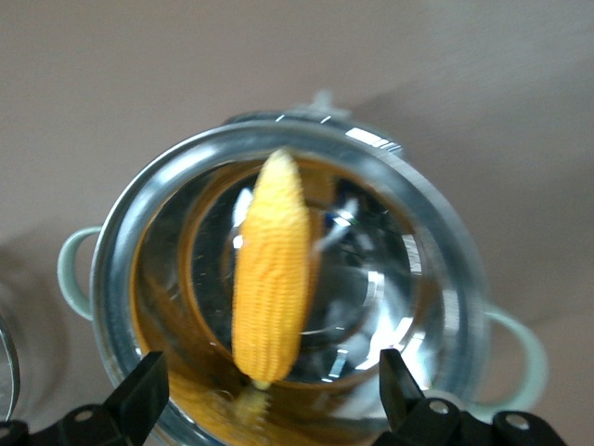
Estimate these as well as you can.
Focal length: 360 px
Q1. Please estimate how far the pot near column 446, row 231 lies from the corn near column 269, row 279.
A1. Estimated: 10.5 centimeters.

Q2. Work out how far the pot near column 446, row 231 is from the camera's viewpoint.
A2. Roughly 18.6 centimeters from the viewpoint.

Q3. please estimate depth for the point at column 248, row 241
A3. The point at column 248, row 241 sits about 21.7 centimeters away.

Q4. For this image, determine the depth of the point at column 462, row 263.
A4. I'd estimate 18.8 centimeters.

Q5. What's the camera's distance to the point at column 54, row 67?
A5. It's 35.6 centimeters away.

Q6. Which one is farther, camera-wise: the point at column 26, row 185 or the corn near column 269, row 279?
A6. The point at column 26, row 185, I'd say.

